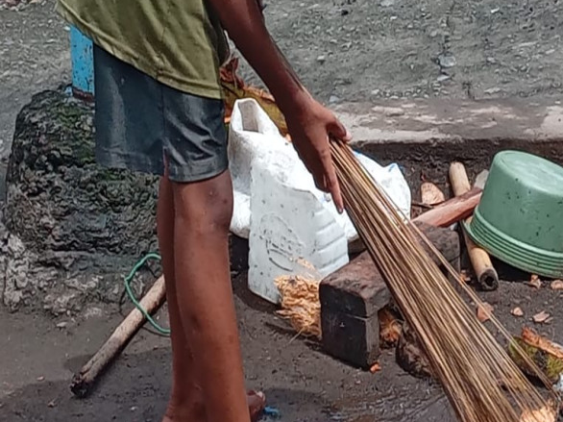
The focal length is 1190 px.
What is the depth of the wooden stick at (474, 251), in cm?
339.1
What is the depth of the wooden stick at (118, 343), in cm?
318.9
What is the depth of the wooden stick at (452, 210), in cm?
354.9
